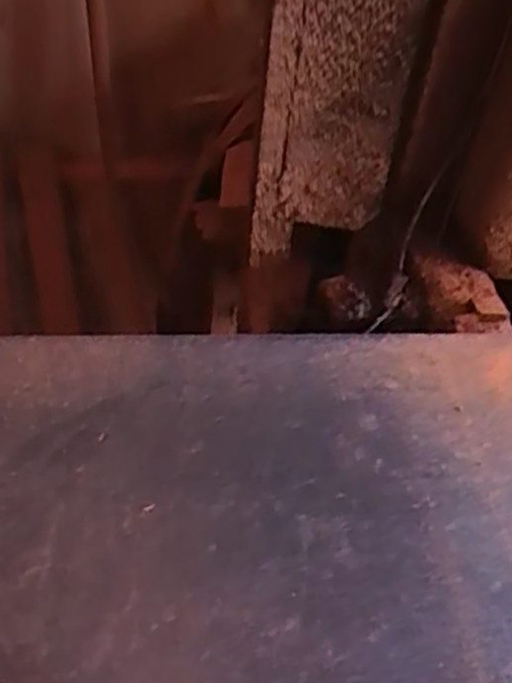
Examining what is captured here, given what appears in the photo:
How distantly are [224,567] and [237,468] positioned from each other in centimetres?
7.1

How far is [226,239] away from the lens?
1.087m

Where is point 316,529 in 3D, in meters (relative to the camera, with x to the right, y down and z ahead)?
(0.035, 0.112, 0.419)

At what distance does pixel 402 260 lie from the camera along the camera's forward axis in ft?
2.392

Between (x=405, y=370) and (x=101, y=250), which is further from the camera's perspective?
(x=101, y=250)

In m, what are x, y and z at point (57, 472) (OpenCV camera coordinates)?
(-0.120, 0.080, 0.430)

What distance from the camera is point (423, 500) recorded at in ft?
1.449

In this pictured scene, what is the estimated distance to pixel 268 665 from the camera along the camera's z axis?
1.148 ft

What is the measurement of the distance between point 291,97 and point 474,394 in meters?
0.327

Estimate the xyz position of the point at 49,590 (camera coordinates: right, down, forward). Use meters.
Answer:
(-0.111, 0.134, 0.370)

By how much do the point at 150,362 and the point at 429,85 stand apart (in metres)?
0.383

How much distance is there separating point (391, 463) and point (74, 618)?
0.718 ft

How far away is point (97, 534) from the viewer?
40.0cm

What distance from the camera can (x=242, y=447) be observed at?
45.9cm

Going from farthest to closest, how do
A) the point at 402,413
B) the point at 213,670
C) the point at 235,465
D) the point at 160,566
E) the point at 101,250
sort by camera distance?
1. the point at 101,250
2. the point at 402,413
3. the point at 235,465
4. the point at 160,566
5. the point at 213,670

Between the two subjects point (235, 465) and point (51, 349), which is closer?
point (235, 465)

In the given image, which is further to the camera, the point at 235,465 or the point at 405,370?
the point at 405,370

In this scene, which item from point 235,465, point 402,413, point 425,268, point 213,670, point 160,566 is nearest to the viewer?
point 213,670

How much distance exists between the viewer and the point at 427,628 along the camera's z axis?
373 mm

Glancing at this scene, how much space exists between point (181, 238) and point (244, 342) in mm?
737

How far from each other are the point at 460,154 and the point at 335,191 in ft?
0.379

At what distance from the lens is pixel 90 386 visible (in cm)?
48.8

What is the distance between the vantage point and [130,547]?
0.395 meters
